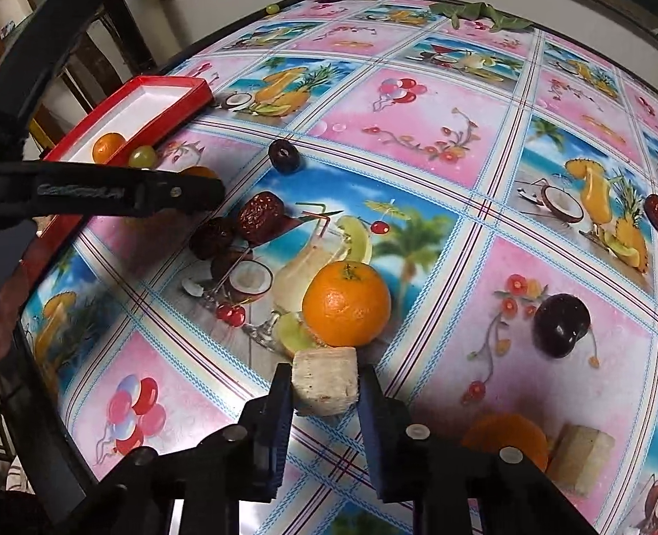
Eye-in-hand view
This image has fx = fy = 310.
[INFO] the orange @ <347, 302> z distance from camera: 12 cm
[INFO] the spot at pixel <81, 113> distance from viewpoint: 137 cm
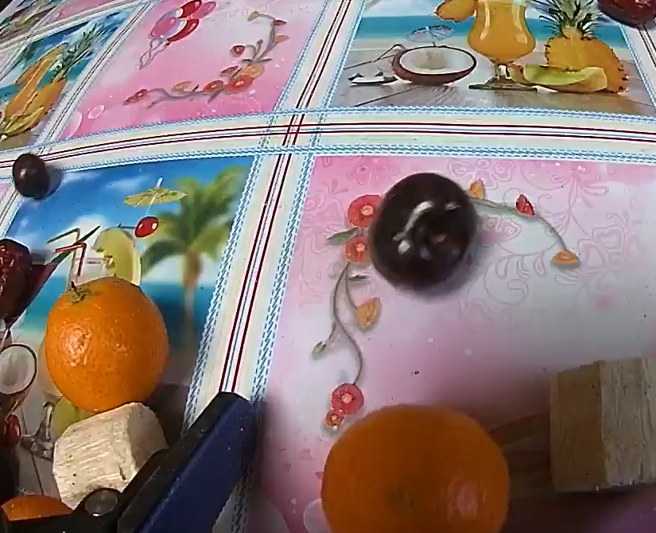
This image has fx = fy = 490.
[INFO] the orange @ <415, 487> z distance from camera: 8 cm
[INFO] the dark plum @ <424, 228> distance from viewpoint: 11 cm
